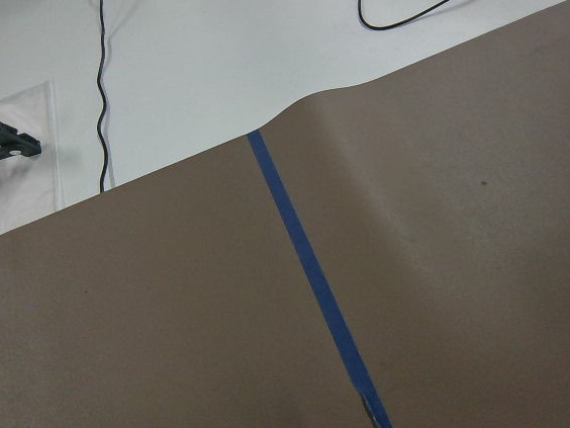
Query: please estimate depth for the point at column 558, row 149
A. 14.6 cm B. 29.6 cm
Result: B
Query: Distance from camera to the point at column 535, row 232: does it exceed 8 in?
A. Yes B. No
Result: A
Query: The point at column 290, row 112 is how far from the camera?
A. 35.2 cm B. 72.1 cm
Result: A
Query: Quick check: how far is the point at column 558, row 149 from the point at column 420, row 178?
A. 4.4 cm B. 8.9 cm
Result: B
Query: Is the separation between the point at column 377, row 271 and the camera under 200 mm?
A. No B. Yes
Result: A
